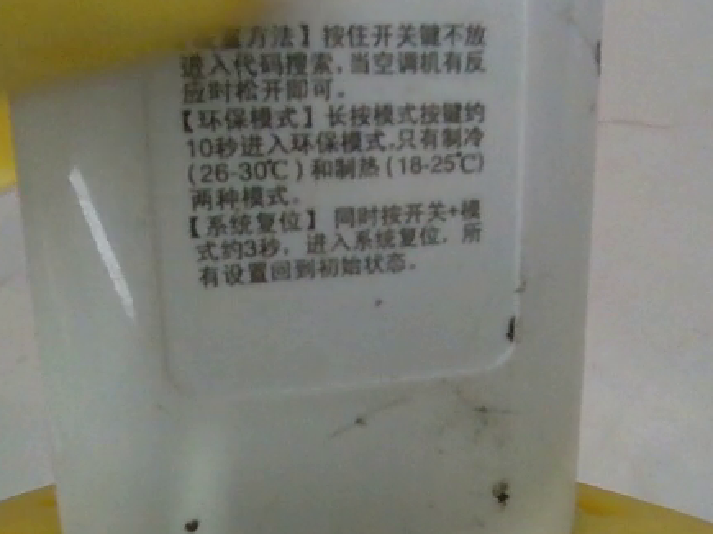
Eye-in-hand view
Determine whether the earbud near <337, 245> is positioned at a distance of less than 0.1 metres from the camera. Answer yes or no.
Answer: not in view
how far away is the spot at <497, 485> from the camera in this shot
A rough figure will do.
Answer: 0.06 metres
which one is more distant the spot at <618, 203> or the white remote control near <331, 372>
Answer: the spot at <618, 203>
